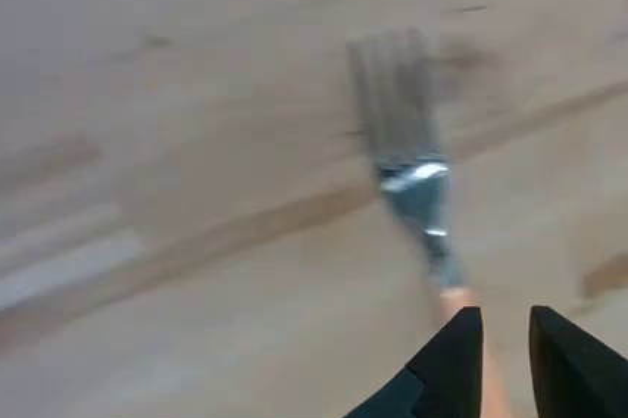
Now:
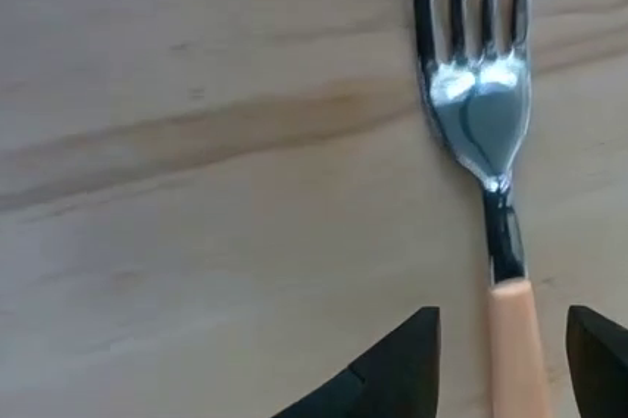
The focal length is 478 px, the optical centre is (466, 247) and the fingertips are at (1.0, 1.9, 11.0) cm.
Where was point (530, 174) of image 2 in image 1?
[456, 224]
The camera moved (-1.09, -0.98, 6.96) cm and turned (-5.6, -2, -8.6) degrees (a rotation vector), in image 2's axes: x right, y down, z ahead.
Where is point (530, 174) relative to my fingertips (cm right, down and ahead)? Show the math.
In image 1: (456, 224)
Lens distortion: small
Without the rotation = (456, 224) rotated by (5.6, 2, 8.6) degrees = (480, 177)
Shift in x = 480 - 530 = -50 px
Pixels from centre = 480 - 466 = 14 px
Depth = (focal length × move right - pixels from centre × move ahead) / shift = (478 × (-1.09) - 14 × 6.96) / (-50) = (-521.02 - 97.44) / (-50) = -618.46 / (-50) = 12.4 cm
Right of the camera = (x - centre x) × depth / focal length = (530 - 466) × 12.4 / 478 = 1.7 cm
Down from the camera = (y - centre y) × depth / focal length = (174 - 247) × 12.4 / 478 = -1.9 cm
Offset = (right, down, depth) - fingertips = (1.7, -1.9, 12.4) - (1.0, 1.9, 11.0) = (0.7, -3.8, 1.4) cm
If I closed now, would that point be between the fingertips? no
